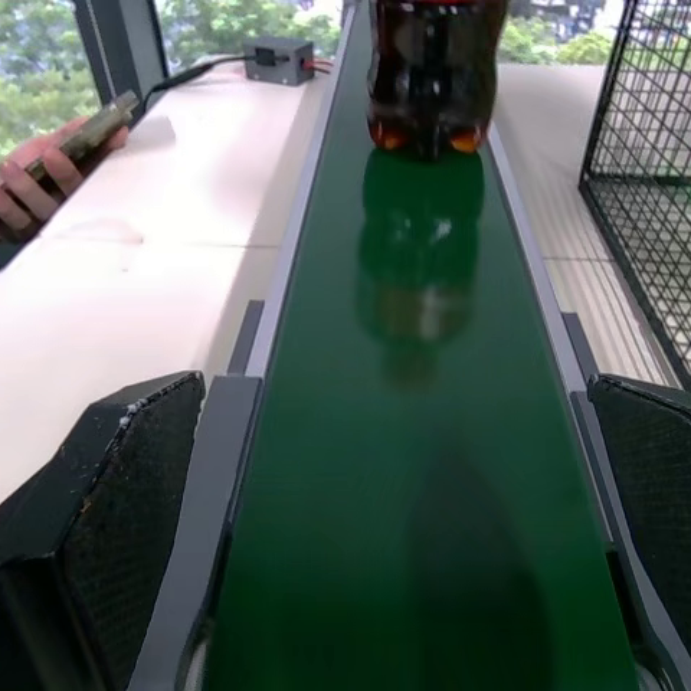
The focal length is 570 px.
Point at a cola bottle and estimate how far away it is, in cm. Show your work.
Location: (431, 71)
Edge pixels: (369, 76), (495, 81)
Apparent span = √((495 − 369)² + (81 − 76)²) = 126 px
True span ≈ 5.6 cm
Distance from the camera = focal length × true span / apparent span = 570 × 5.6 / 126 = 25.3 cm
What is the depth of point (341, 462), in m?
0.132
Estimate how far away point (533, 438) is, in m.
0.137
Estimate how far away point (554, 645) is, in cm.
10.1
